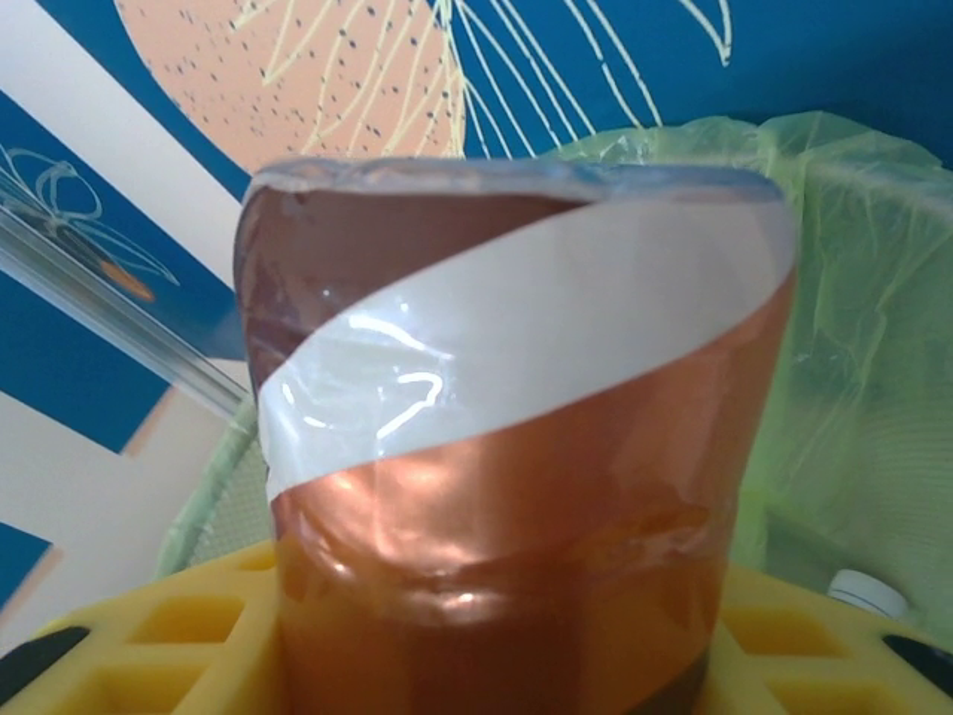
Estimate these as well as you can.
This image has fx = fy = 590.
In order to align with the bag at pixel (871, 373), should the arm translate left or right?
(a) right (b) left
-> a
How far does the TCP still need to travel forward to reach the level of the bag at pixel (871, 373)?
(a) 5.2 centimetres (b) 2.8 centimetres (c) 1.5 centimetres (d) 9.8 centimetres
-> d
